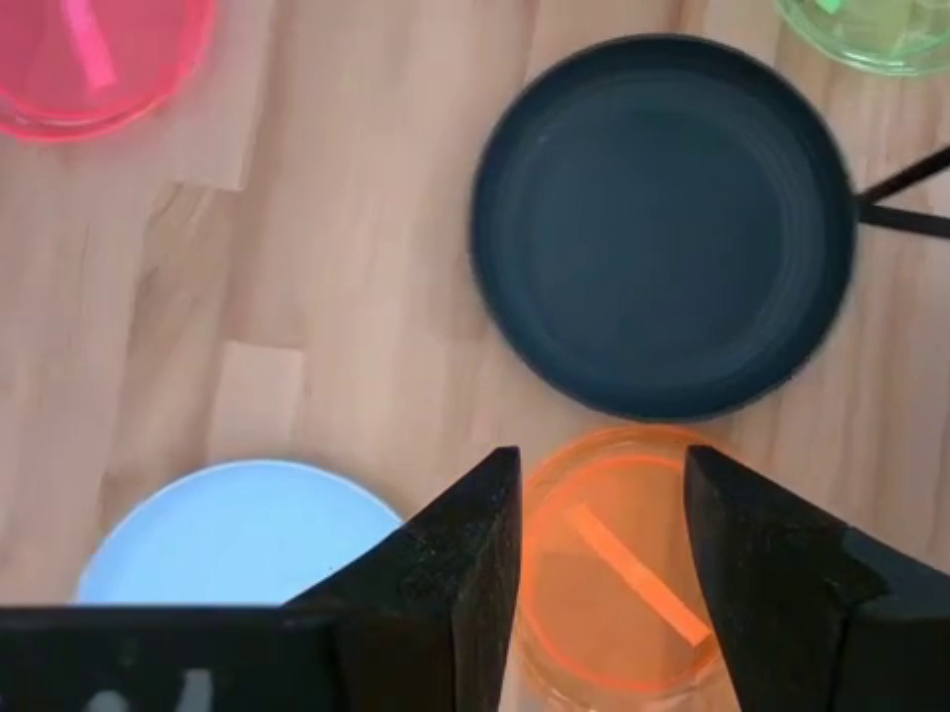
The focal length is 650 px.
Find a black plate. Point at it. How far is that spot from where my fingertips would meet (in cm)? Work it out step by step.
Where the fingertips would meet: at (611, 470), depth: about 10.9 cm
Black plate: at (665, 210), depth: about 34.2 cm
Ahead = object depth - fingertip depth = 34.2 - 10.9 = 23.3 cm
Right of the fingertips: about 5.1 cm
Down from the fingertips: about -9.8 cm
Distance = sqrt(ahead^2 + right^2 + down^2) = sqrt(23.3^2 + 5.1^2 + (-9.8)^2) = 25.8 cm
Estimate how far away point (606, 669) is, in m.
0.339
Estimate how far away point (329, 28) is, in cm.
34.6
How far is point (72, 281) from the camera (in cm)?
33.5
